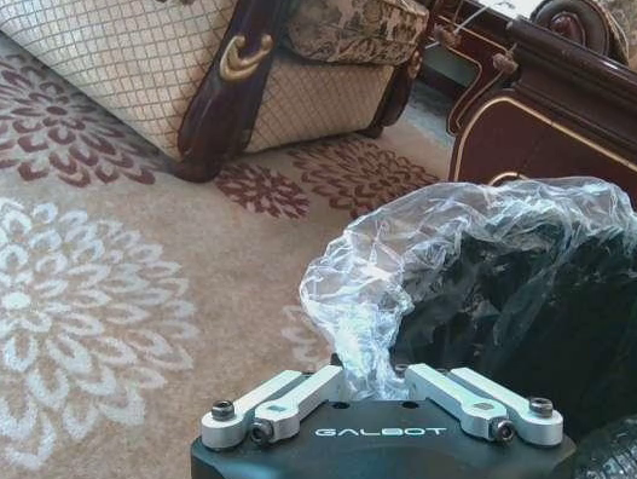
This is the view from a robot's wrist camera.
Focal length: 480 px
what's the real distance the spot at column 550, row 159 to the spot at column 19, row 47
1248mm

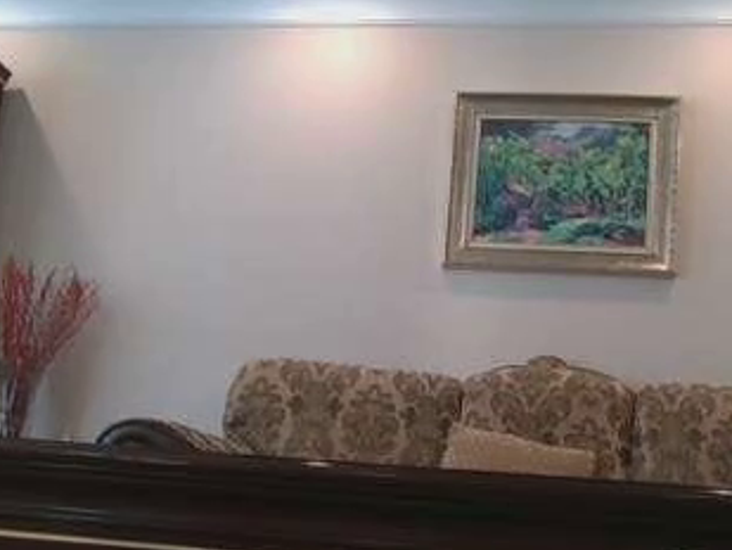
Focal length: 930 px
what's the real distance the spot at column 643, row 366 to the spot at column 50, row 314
2113mm

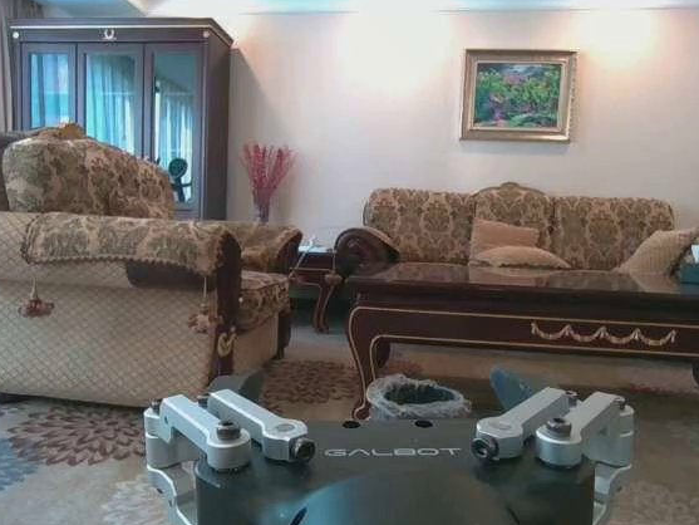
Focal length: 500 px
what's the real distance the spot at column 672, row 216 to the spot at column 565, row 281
2049mm

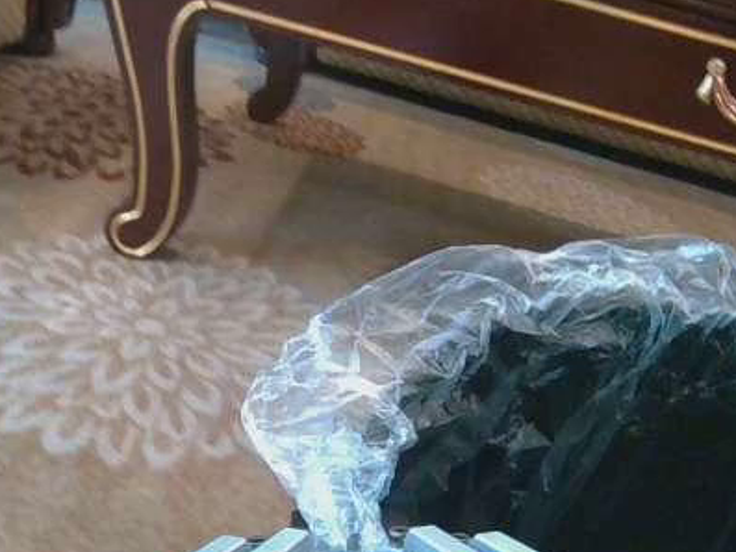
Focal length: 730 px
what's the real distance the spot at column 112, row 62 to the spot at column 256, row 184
644mm

